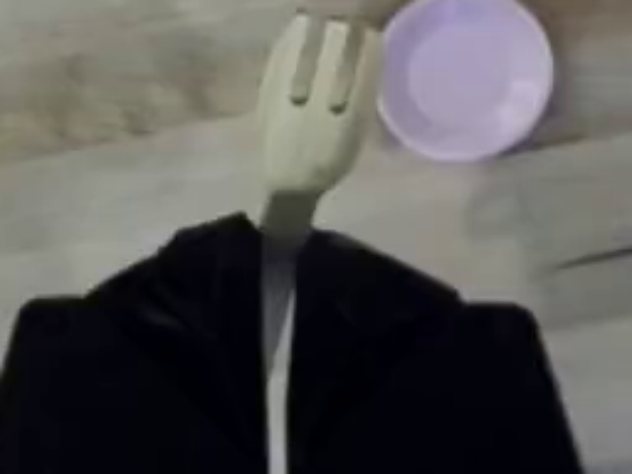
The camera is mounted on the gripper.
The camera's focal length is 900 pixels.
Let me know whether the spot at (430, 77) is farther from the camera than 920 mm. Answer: no
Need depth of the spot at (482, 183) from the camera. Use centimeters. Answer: approximately 42.7 cm
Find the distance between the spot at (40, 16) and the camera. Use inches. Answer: approximately 16.4 in
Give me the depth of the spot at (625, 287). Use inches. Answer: approximately 17.2 in
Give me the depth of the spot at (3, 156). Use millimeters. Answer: approximately 439 mm
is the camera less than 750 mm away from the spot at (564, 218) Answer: yes
